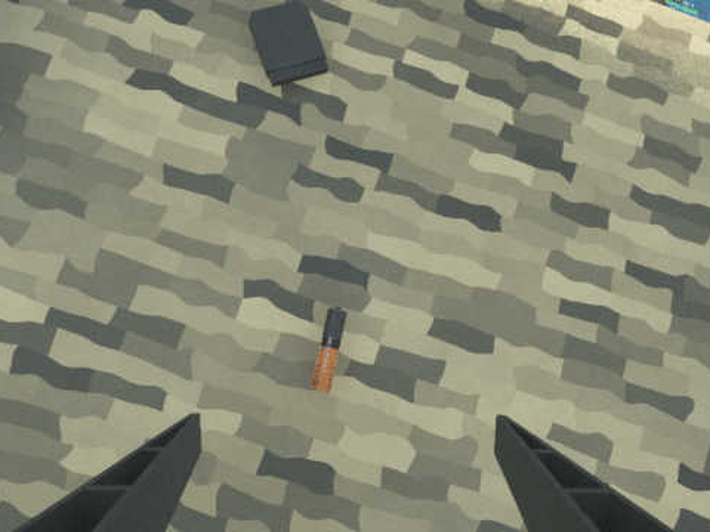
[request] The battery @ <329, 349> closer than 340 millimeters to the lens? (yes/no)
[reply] Yes.
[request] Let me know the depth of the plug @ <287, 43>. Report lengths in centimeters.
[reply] I'd say 30.5 centimeters.
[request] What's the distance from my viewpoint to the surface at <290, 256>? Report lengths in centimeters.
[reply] Looks like 29.0 centimeters.
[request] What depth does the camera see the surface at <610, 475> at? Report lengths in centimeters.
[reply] Somewhere near 29.0 centimeters.
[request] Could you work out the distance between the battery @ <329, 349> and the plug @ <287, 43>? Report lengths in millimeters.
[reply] Roughly 180 millimeters in a straight line.
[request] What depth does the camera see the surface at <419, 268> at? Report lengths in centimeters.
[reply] Estimated at 29.9 centimeters.
